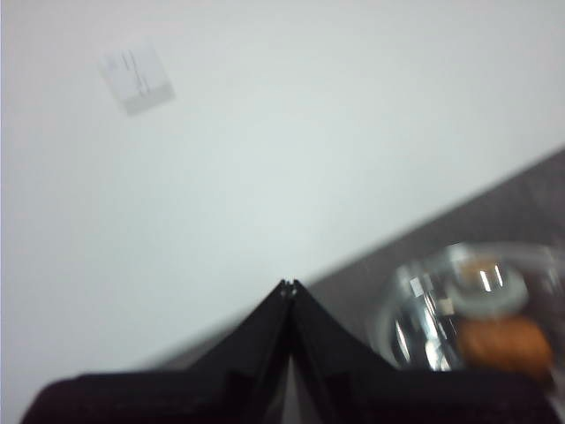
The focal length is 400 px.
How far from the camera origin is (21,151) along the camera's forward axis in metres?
0.64

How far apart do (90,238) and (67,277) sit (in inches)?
3.14

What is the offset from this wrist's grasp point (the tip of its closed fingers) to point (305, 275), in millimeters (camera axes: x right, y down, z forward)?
(35, 109, 734)

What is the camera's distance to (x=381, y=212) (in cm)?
89.4

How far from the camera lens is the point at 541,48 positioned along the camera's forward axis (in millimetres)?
921

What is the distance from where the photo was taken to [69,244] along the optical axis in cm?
69.1

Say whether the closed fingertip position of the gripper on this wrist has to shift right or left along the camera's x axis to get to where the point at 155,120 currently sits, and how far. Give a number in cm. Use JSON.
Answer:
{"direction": "left", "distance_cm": 22.8}

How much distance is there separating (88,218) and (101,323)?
0.20 metres

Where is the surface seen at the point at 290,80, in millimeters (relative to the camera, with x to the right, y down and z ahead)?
(2, -245, 747)

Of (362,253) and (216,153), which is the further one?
(362,253)

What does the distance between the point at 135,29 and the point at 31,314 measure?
0.51m

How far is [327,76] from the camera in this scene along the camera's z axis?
768 millimetres

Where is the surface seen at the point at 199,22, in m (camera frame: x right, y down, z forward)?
(-0.151, -0.319, 0.675)

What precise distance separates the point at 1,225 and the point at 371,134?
686mm

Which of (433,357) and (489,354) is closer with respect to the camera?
(489,354)

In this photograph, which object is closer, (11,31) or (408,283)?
(408,283)

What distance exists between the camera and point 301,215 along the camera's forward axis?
0.83 metres

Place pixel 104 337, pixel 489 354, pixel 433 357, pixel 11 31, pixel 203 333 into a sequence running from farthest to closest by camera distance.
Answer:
1. pixel 203 333
2. pixel 104 337
3. pixel 11 31
4. pixel 433 357
5. pixel 489 354

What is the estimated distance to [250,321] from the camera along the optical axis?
10.1 cm

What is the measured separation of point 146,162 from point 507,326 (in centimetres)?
58.8

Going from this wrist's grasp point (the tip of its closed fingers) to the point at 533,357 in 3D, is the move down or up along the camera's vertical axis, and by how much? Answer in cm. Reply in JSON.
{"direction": "down", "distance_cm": 11.7}

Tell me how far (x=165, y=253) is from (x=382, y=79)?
545mm

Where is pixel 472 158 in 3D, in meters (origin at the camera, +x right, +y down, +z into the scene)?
(0.431, -0.127, 0.946)

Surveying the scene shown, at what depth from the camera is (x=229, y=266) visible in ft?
2.62

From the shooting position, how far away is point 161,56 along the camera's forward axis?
0.67m

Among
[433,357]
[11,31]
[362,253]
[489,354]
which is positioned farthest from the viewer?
[362,253]

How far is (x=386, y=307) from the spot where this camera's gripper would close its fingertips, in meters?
0.36
